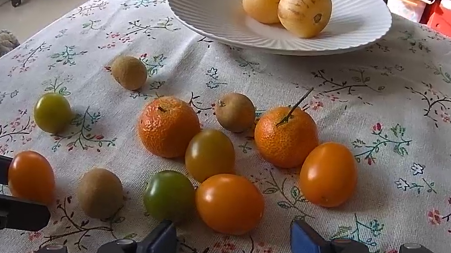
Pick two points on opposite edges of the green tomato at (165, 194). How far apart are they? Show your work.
Actual size ≈ 2.6 cm
Opposite edges: (144, 191), (194, 200)
Apparent size = √((194 − 144)² + (200 − 191)²) = 51 px
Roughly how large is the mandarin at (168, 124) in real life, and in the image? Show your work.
Actual size ≈ 3.5 cm
Opposite edges: (151, 152), (183, 101)
Apparent size = √((183 − 151)² + (152 − 101)²) = 60 px
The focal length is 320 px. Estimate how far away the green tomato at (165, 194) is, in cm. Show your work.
Depth = focal length × actual size / apparent size = 320 × 2.6 / 51 = 16.3 cm
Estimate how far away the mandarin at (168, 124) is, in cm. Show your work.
Depth = focal length × actual size / apparent size = 320 × 3.5 / 60 = 18.7 cm
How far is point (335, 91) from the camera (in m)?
0.227
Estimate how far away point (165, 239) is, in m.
0.113
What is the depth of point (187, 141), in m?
0.180
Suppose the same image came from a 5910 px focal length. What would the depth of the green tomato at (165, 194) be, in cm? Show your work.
Depth = focal length × actual size / apparent size = 5910 × 2.6 / 51 = 301.3 cm
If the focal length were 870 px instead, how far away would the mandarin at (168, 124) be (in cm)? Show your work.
Depth = focal length × actual size / apparent size = 870 × 3.5 / 60 = 50.8 cm
